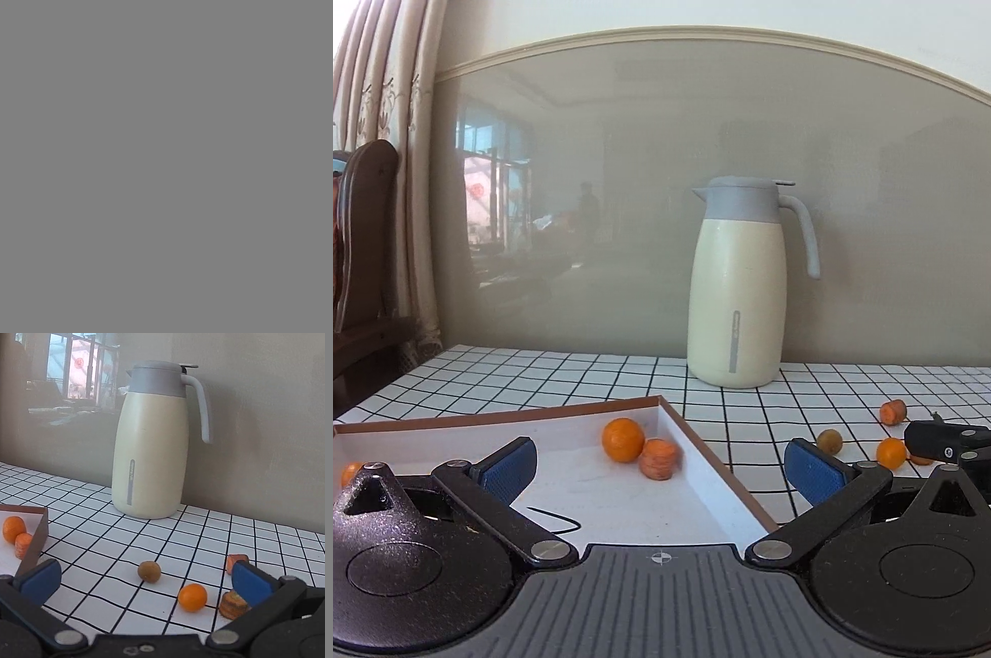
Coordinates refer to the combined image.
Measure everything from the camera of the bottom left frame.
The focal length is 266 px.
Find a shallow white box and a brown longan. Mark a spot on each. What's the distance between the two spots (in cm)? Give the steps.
Shallow white box: at (40, 538), depth: about 33.0 cm
Brown longan: at (149, 571), depth: about 30.5 cm
Gap across the image: about 14.9 cm
Depth gap = 33.0 - 30.5 = 2.5 cm
Distance = sqrt(gap across the image^2 + depth gap^2) = sqrt(14.9^2 + 2.5^2) = 15.1 cm
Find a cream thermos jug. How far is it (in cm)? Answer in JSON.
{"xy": [152, 443], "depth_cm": 42.3}
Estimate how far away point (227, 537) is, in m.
0.44
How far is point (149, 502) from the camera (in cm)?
45.6
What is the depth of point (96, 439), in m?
0.61
